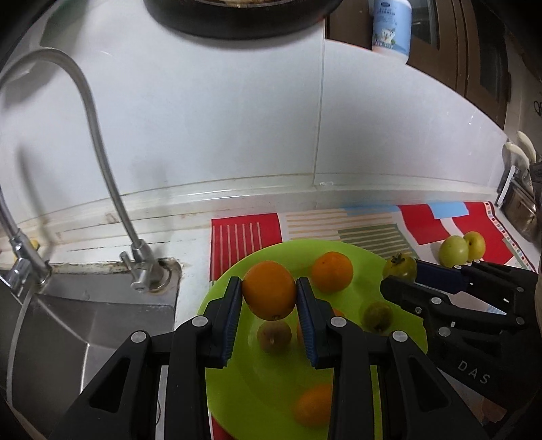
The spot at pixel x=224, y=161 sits 24.6 cm from the camera.
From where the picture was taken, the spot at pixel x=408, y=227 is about 27.4 cm away.
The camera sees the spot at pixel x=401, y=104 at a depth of 21.3 cm.
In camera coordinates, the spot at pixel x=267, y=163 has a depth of 25.7 cm.
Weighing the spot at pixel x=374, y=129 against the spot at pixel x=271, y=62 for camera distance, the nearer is the spot at pixel x=271, y=62.
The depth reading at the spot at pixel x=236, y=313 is 9.4 cm.
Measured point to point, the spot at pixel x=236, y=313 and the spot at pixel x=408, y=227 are 29.8 cm apart.
